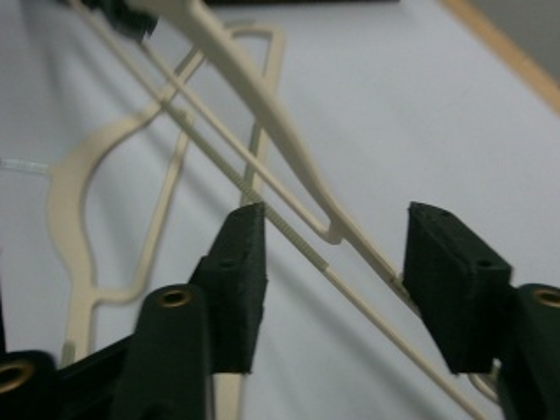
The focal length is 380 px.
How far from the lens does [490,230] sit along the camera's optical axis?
0.278 meters

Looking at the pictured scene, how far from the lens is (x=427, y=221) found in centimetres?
9.2

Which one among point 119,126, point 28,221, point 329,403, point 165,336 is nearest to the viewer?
point 165,336

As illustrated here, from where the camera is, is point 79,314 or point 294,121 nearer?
point 79,314

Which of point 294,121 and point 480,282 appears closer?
point 480,282

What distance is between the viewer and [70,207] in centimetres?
22.9

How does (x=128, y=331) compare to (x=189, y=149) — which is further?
(x=189, y=149)

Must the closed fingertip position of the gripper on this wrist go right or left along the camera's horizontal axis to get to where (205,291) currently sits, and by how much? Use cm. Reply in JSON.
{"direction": "left", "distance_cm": 3.0}

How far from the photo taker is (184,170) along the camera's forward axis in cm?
26.2

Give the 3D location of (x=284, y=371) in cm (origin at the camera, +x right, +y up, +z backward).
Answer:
(0.3, -8.5, -19.9)

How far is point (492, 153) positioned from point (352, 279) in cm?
19.7

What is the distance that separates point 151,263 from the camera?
0.722ft

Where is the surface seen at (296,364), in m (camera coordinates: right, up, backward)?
(0.009, -0.083, -0.202)

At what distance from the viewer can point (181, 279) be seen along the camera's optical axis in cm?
21.8

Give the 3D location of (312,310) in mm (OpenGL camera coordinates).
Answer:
(19, -59, -220)

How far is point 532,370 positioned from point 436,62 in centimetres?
40.9

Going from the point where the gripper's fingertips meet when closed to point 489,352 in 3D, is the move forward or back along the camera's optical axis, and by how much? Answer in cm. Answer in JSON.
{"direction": "back", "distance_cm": 3.7}

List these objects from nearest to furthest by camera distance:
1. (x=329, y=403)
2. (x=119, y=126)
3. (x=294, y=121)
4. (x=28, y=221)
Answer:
(x=329, y=403) → (x=28, y=221) → (x=119, y=126) → (x=294, y=121)

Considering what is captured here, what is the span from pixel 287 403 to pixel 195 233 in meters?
0.110

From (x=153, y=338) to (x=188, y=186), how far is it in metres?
0.200

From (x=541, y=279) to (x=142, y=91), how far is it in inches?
12.82

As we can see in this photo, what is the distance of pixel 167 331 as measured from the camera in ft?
0.207

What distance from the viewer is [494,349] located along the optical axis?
0.243 feet

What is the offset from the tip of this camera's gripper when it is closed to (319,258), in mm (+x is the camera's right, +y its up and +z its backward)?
(9, -22, -129)

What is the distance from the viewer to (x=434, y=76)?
38.2cm

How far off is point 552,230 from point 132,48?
373 millimetres

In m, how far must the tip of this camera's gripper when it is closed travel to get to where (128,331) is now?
0.137
